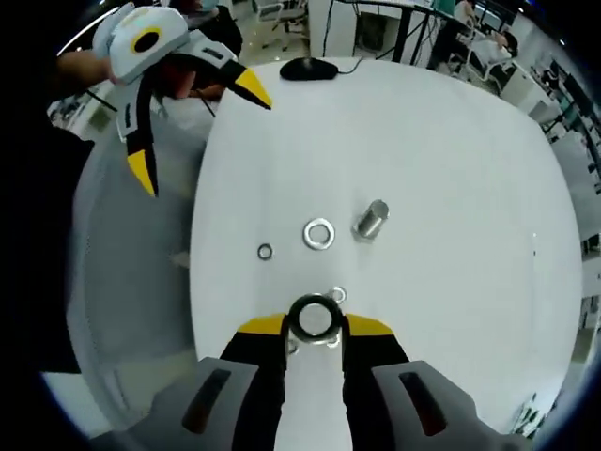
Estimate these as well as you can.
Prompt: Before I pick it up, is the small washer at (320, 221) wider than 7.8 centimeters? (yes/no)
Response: No.

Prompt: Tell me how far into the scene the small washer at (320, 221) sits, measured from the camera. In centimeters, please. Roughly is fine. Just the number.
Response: 23

